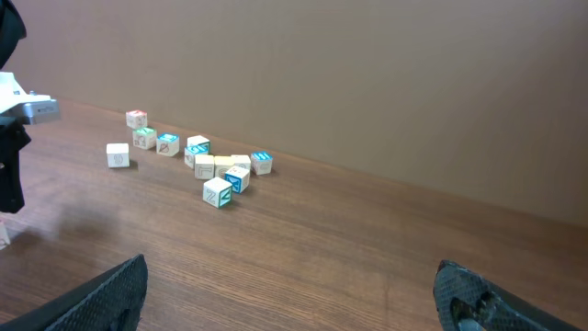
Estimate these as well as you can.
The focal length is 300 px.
Q: In the real world, how wide is the pale bird-marked cube seen at (217, 192)? Reply in plain English.
A: Probably around 4.0 cm.
